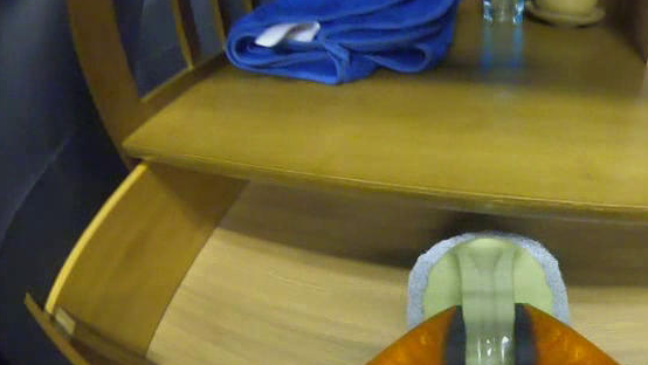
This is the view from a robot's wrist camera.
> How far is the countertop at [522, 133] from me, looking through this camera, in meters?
Looks like 0.19 m.
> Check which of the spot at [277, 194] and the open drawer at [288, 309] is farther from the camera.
The spot at [277, 194] is more distant.
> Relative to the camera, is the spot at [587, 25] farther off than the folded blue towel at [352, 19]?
Yes
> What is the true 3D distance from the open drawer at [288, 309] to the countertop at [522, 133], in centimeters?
It's about 22 cm.
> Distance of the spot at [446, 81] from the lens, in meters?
It's about 0.26 m away.
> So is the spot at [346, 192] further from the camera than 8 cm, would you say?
Yes
